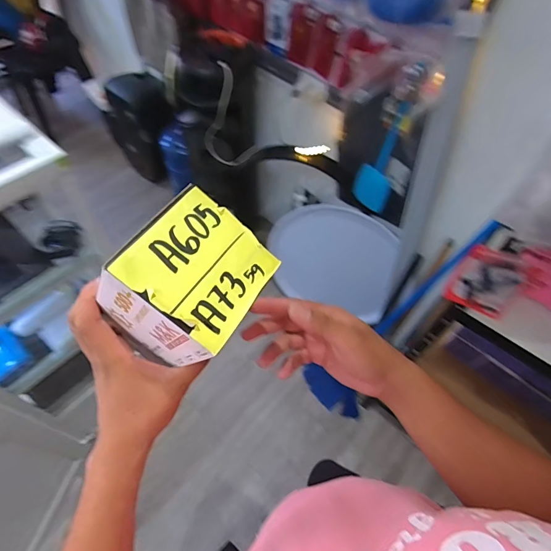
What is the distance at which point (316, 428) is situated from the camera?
140.2 centimetres

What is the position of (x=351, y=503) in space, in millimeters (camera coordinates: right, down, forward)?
(72, 215, 344)

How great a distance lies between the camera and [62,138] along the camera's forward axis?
82.11 inches

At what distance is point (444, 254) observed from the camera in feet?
4.013

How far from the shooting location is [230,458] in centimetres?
131.5

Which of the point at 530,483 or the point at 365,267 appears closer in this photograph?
the point at 530,483

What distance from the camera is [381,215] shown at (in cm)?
120.0

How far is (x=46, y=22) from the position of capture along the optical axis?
5.882 ft

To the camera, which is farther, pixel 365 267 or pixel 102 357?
pixel 365 267

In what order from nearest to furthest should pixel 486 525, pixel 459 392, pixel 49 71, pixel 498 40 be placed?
pixel 486 525
pixel 498 40
pixel 459 392
pixel 49 71

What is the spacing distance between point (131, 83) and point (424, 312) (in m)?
1.582

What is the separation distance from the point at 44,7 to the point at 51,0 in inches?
1.84

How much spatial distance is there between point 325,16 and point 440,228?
0.694 m

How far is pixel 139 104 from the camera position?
1.655 meters

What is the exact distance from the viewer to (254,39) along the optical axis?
116.6cm

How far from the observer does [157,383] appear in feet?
1.073

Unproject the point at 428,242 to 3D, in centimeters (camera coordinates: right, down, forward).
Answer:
(50.7, -11.0, 120.7)

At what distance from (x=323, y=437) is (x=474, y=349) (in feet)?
2.221

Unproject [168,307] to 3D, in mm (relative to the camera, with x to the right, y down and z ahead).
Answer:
(-72, 21, 243)

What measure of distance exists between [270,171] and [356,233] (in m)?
0.541

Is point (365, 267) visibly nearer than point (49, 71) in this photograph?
Yes

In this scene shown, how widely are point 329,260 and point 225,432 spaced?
2.551 feet

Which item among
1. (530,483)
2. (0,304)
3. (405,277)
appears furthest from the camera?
(405,277)
